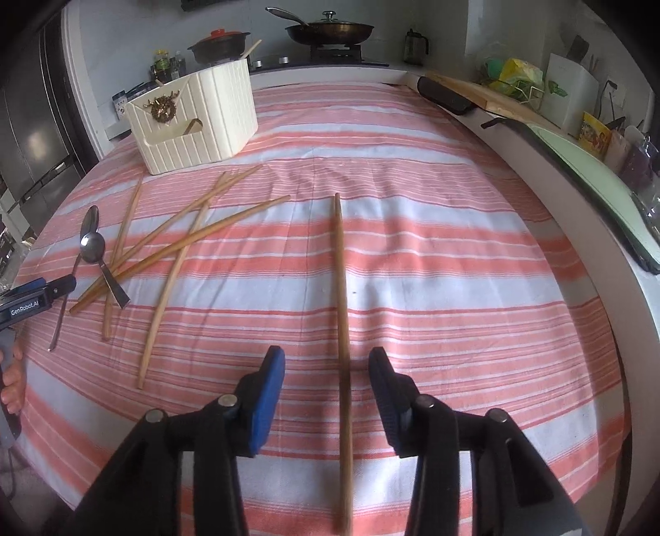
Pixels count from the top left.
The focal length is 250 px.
* **the point at (x=339, y=306) camera depth (cm):** 15.1
* **the point at (x=320, y=248) or the point at (x=176, y=419) farther away:** point at (x=320, y=248)
* **camera range to the point at (x=408, y=486) (cm):** 9.0
* **estimated depth of the point at (x=312, y=471) (cm):** 9.8
